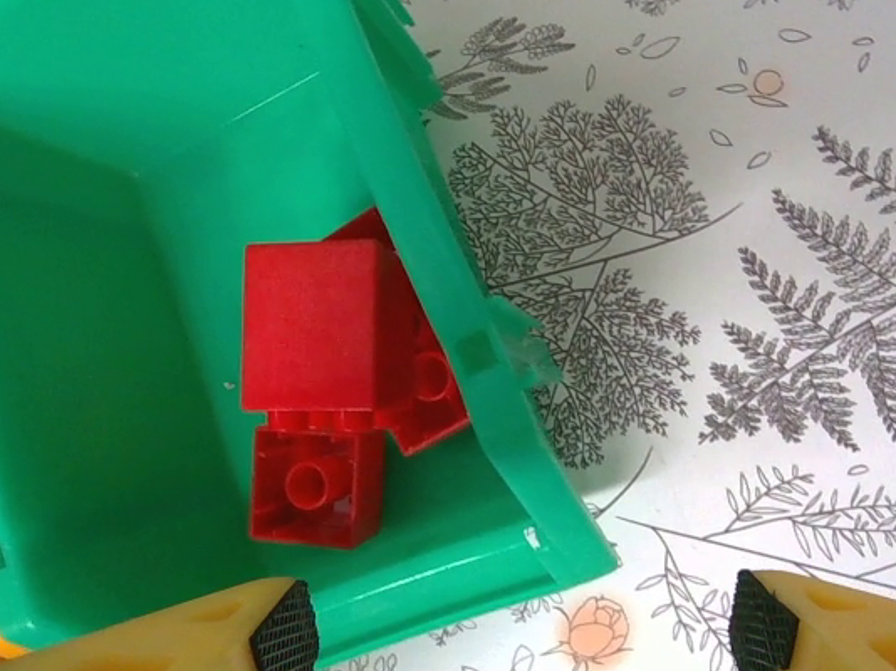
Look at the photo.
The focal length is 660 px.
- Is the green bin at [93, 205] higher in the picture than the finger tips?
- Yes.
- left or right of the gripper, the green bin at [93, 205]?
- left
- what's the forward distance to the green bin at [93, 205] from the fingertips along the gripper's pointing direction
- Around 0.131 meters forward.
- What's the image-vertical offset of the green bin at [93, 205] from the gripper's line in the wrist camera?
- 0.029 meters up in the tool frame.
